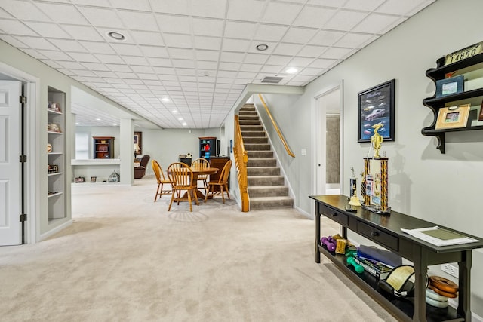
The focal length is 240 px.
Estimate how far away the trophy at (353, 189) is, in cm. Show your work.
Edges: (351, 167), (358, 206)
Actual size ≈ 37.0 cm
Size in the image = √((358 − 351)² + (206 − 167)²) = 40 px
Distance from the camera = focal length × actual size ÷ size in the image = 240 × 37.0 ÷ 40 = 222.0 cm
